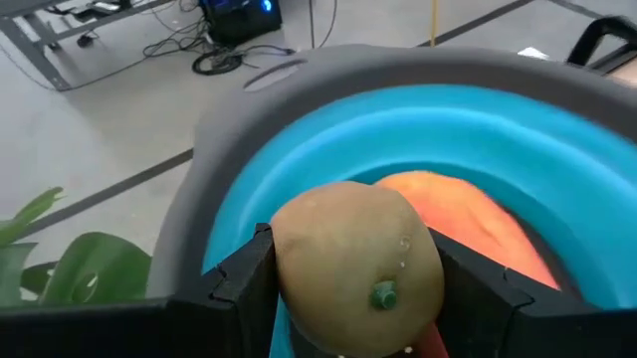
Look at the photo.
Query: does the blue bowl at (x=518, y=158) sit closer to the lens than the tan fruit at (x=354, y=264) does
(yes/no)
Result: No.
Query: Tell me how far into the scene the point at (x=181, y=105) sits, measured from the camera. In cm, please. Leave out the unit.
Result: 188.0
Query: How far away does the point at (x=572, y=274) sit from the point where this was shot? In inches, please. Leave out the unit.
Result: 5.8
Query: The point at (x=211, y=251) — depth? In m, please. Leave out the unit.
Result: 0.116
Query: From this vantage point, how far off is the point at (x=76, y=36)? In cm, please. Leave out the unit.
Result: 247.1
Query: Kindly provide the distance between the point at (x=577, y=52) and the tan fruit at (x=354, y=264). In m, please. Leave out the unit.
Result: 0.631
